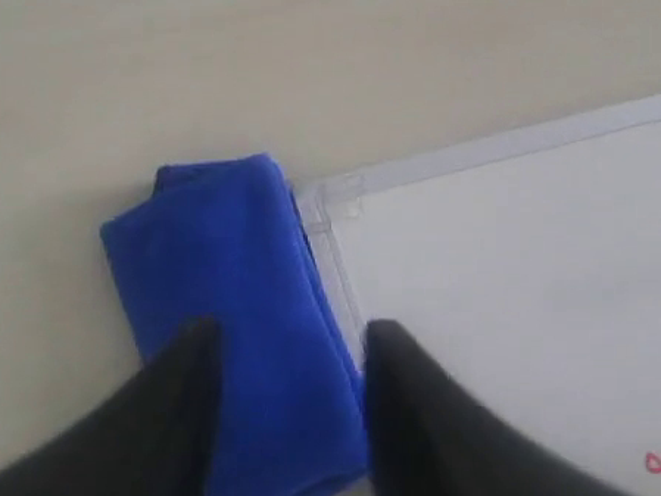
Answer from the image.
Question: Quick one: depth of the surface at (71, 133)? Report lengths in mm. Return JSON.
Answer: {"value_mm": 370}

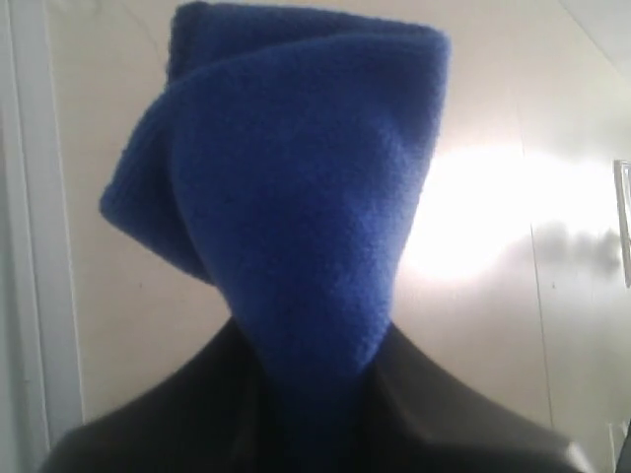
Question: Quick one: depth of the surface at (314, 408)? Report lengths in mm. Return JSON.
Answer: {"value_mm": 86}

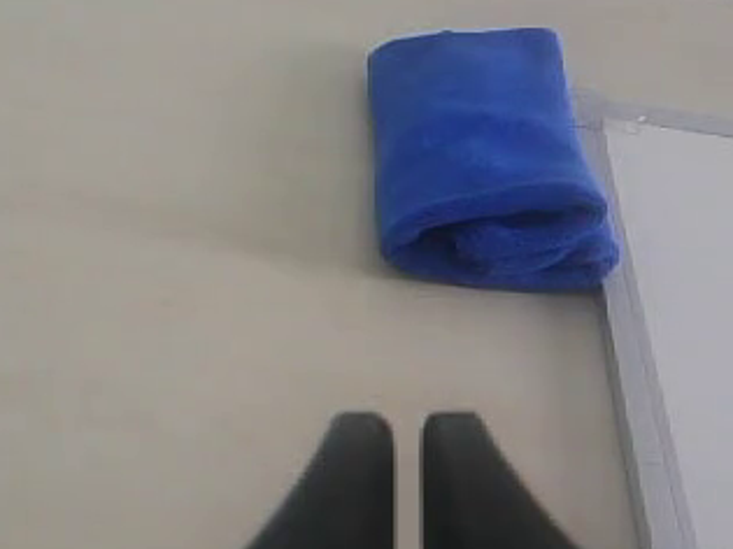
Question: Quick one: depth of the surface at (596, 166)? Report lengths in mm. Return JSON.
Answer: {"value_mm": 489}

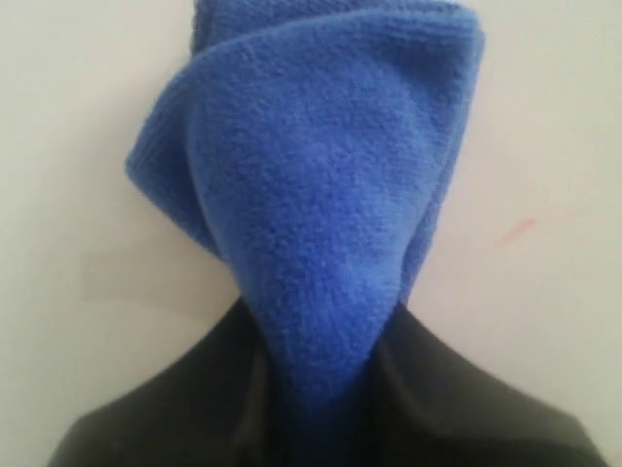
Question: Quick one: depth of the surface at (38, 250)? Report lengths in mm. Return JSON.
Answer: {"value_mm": 126}

